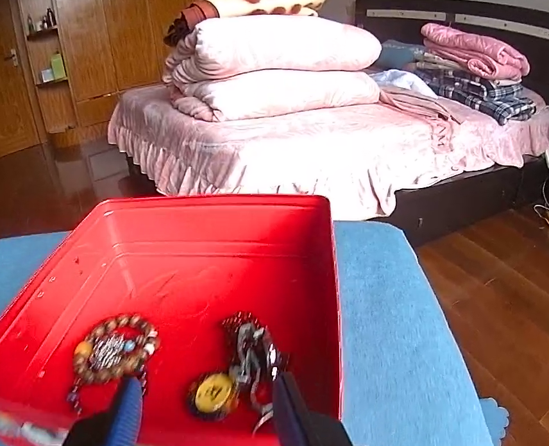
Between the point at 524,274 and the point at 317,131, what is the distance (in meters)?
0.894

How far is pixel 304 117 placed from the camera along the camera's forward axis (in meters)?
1.148

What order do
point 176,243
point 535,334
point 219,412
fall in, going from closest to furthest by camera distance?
1. point 219,412
2. point 176,243
3. point 535,334

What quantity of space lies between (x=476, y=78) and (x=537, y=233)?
2.278 feet

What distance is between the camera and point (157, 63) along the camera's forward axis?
10.254 feet

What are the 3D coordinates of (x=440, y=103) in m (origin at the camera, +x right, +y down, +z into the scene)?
(0.608, -0.446, 1.305)

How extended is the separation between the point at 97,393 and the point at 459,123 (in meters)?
1.377

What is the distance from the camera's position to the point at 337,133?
105.0 centimetres

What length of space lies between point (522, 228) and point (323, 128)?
1088 millimetres

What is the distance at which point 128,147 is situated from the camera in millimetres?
1899

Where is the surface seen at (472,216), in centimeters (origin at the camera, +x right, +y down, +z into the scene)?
(80.5, -5.5, 146.3)

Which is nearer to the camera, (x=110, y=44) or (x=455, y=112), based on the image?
(x=455, y=112)

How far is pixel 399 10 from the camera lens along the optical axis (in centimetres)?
252.6

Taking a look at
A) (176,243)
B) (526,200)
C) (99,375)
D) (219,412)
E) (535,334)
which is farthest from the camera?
(526,200)

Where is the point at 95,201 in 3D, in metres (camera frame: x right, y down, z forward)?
(-0.947, -0.137, 1.972)

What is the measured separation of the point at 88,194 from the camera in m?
2.078

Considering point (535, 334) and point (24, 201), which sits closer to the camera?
point (535, 334)

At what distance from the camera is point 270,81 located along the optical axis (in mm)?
1123

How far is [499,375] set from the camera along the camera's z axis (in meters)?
0.838

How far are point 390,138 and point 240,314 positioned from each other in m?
0.948

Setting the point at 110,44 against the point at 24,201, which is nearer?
the point at 24,201

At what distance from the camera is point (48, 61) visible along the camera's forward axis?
2.830 m

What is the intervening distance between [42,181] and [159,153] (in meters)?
1.544
